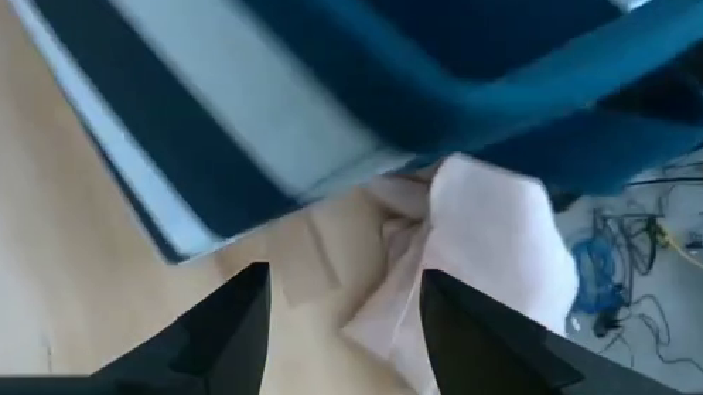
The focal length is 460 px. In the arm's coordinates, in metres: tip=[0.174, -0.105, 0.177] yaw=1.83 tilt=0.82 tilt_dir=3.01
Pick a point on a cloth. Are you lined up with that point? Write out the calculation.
Cloth: pixel (470, 230)
Where the gripper would land if it went straight down: (200, 344)
Gap right in the picture ≈ 0.198 m
Gap up in the picture ≈ 0.092 m
Picture right, in the arm's axes = (cos(yaw), sin(yaw)) = (cos(1.83), sin(1.83)) = (-0.256, 0.967)
Picture up, in the arm's axes = (-sin(yaw), cos(yaw)) = (-0.967, -0.256)
Move = gap right × picture right + gap up × picture up = 0.198 × (-0.256, 0.967) + 0.092 × (-0.967, -0.256) = (-0.140, 0.168) m
New position = tip + move = (0.174, -0.105) + (-0.140, 0.168) = (0.034, 0.063) m
Length of the move = √((-0.140)² + 0.168²) = 0.219 m
Lined up (within 0.02 m)? 0.219 ≥ 0.02, so no
